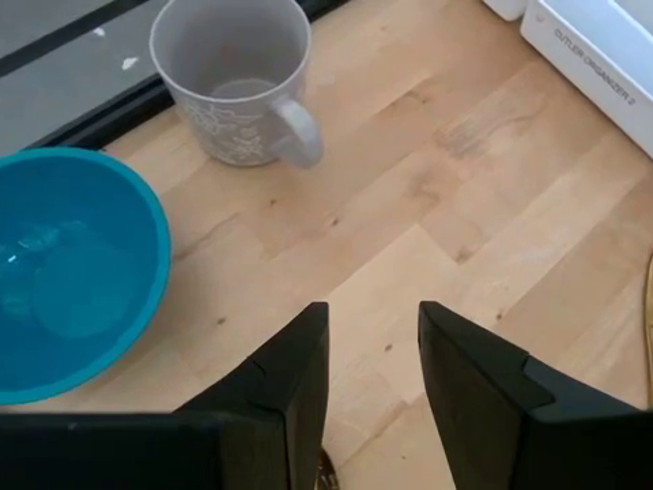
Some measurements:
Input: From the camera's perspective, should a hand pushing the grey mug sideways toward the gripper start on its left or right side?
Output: left
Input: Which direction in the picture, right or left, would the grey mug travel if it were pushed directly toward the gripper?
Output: right
